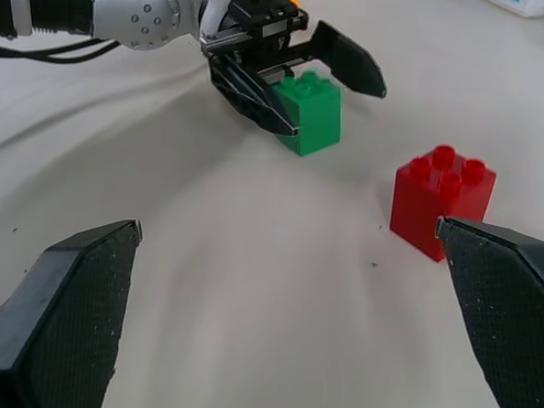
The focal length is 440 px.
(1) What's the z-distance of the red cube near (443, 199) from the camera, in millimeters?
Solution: 186mm
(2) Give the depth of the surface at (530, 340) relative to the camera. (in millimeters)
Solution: 70mm
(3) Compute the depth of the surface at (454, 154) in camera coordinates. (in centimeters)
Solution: 20.4cm
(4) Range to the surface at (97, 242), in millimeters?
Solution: 79mm
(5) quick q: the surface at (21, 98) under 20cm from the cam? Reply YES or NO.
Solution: NO
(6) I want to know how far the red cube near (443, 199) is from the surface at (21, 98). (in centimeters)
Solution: 37.0cm
